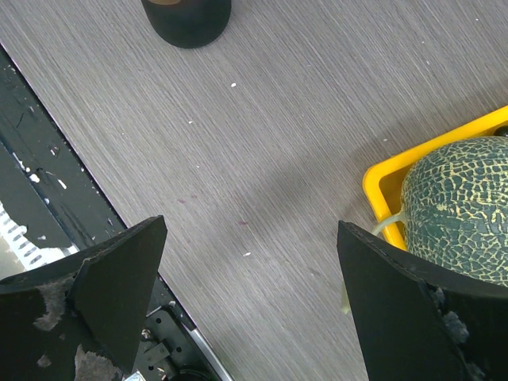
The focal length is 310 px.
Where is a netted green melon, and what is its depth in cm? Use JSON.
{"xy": [467, 205], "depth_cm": 19.5}
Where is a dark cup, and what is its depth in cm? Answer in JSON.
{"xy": [186, 20], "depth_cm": 28.3}
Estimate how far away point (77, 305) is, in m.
0.08
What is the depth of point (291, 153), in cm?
33.7
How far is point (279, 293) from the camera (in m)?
0.35
